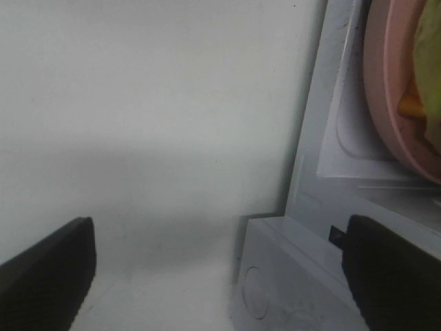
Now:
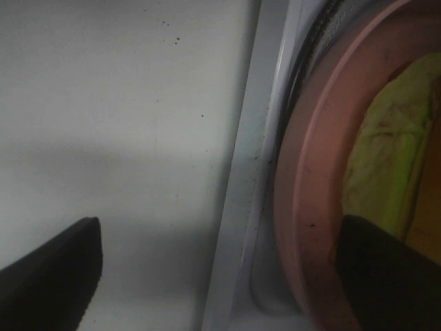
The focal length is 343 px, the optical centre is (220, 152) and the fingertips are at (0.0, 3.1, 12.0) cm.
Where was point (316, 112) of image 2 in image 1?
out of view
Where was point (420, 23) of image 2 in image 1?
out of view
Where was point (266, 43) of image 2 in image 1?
out of view
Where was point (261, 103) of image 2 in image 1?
out of view
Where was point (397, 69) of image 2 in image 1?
out of view
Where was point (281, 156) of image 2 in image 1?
[369, 19]
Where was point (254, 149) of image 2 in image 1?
[343, 18]
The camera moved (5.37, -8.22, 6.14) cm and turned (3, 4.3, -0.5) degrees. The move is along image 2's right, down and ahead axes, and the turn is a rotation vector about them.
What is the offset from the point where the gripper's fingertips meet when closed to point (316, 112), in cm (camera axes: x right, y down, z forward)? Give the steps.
In image 1: out of view, so can't triangulate
Depth: about 14.8 cm
Right of the camera = (x - centre x) * depth / focal length = (316 - 220) * 14.8 / 343 = 4.1 cm
Down from the camera = (y - centre y) * depth / focal length = (112 - 152) * 14.8 / 343 = -1.7 cm
From the fingertips = (right, down, depth) - fingertips = (4.1, -1.7, 14.8) - (0.0, 3.1, 12.0) = (4.1, -4.8, 2.8) cm
Between the fingers? no
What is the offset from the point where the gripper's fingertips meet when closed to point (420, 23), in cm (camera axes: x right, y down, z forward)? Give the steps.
In image 1: out of view, so can't triangulate
Depth: about 18.9 cm
Right of the camera: about 10.9 cm
Down from the camera: about -7.0 cm
From the fingertips = (right, down, depth) - fingertips = (10.9, -7.0, 18.9) - (0.0, 3.1, 12.0) = (10.9, -10.1, 6.9) cm
Between the fingers? no
